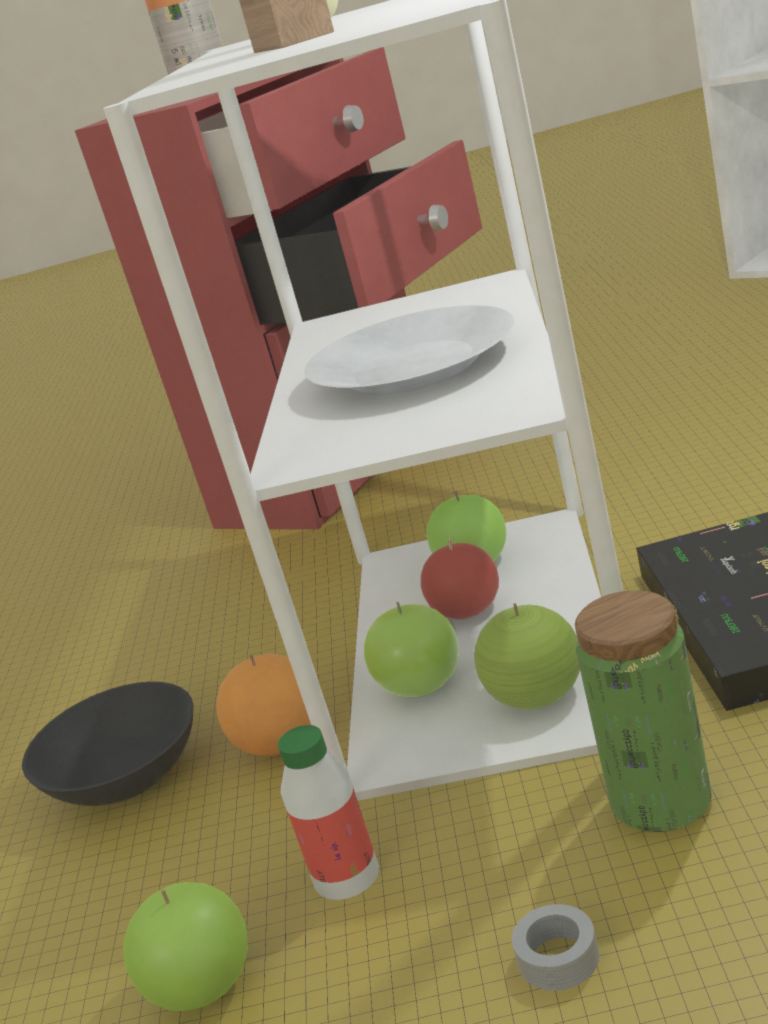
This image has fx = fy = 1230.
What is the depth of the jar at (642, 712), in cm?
80.5
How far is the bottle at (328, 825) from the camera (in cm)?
85.0
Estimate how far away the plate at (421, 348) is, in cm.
93.9
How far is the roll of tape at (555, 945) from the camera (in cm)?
73.8
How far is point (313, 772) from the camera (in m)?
0.79
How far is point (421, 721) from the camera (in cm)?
97.7
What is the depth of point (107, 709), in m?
1.07
